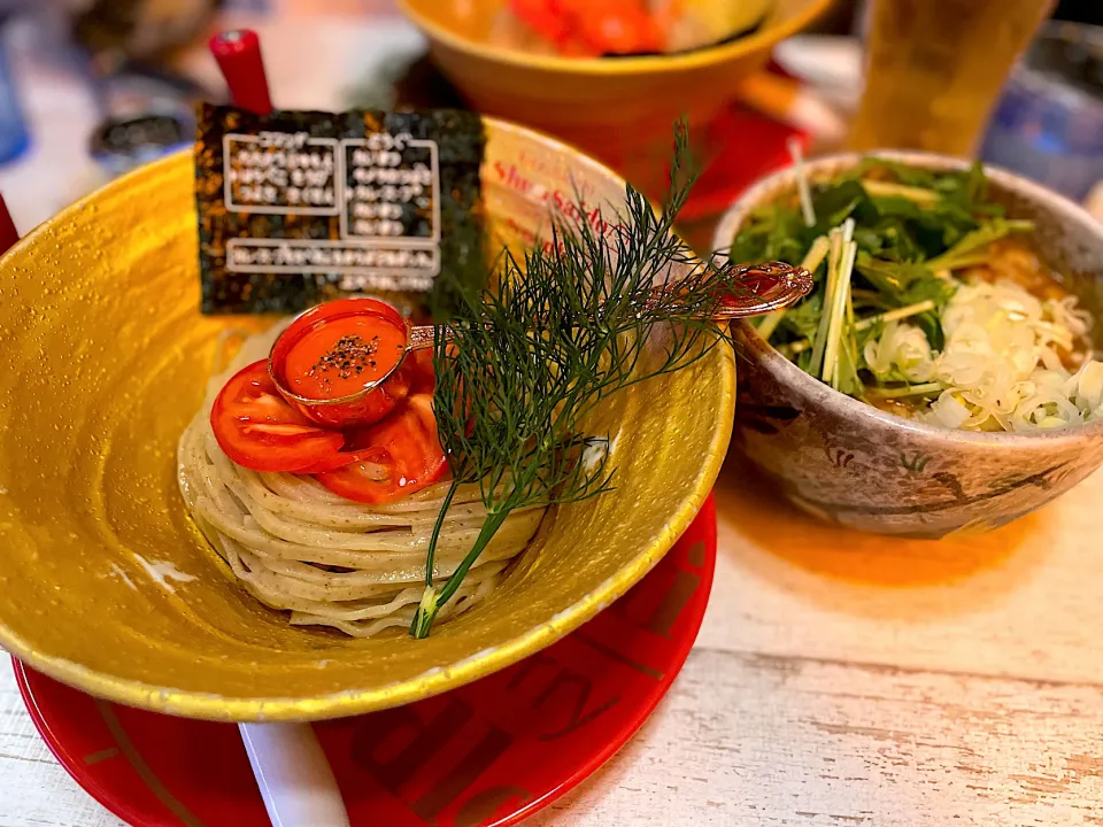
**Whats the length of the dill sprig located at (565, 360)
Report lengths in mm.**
158mm or so.

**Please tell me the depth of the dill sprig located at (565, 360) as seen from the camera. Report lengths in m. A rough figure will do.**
Close to 0.32m.

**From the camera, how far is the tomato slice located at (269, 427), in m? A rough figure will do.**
Somewhere near 0.33m.

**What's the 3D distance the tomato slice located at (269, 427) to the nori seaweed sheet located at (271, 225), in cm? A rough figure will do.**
9cm or so.

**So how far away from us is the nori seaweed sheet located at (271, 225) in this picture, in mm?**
The nori seaweed sheet located at (271, 225) sits about 382mm away.

